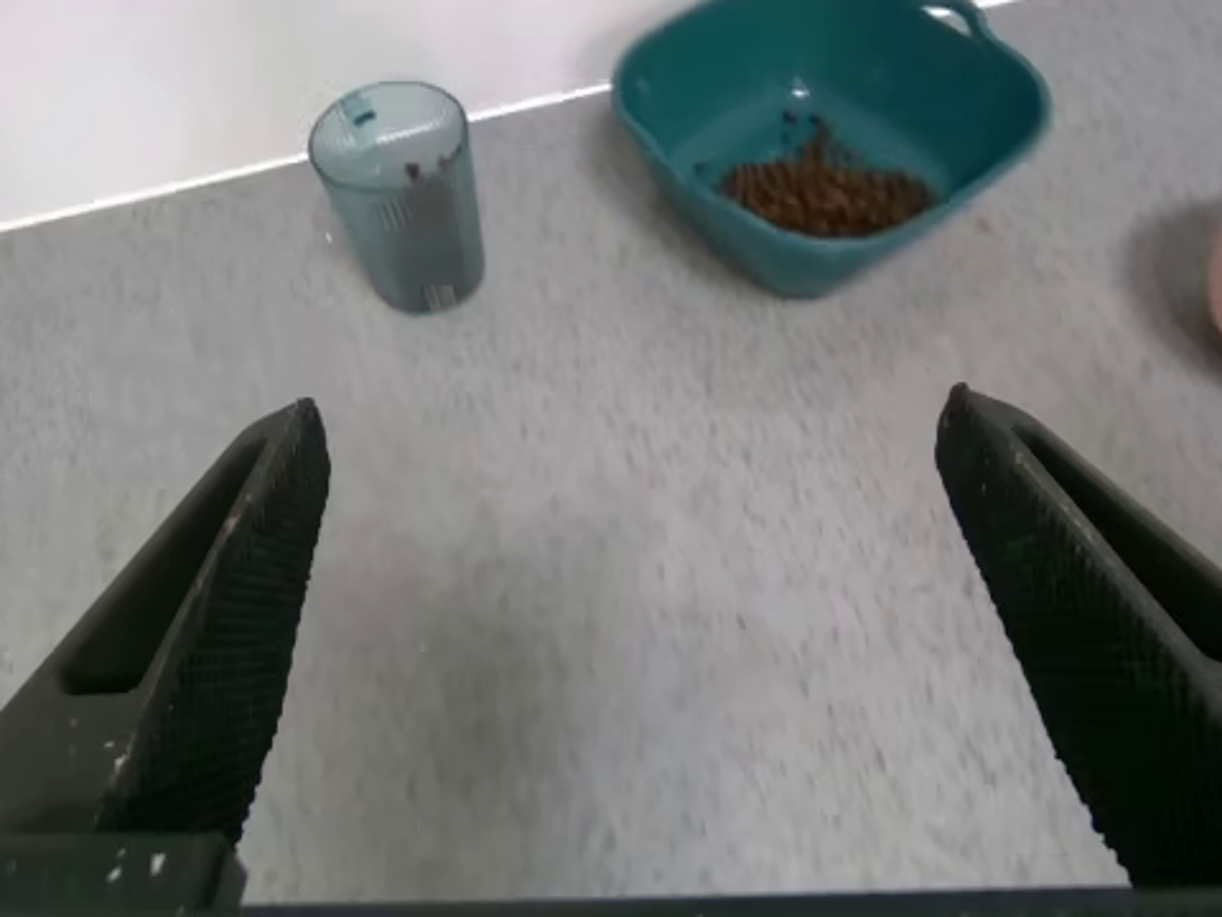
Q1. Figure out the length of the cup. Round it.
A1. 13cm

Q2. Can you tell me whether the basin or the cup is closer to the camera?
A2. The cup

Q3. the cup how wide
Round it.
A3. 8cm

